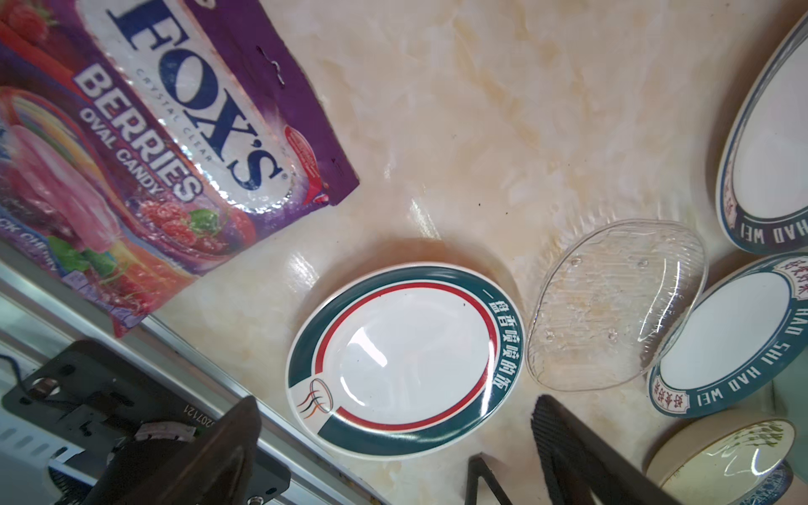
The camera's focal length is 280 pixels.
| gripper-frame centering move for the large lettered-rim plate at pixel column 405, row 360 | right by 0.8 cm / down by 9.2 cm |
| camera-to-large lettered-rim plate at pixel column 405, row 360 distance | 22.9 cm |
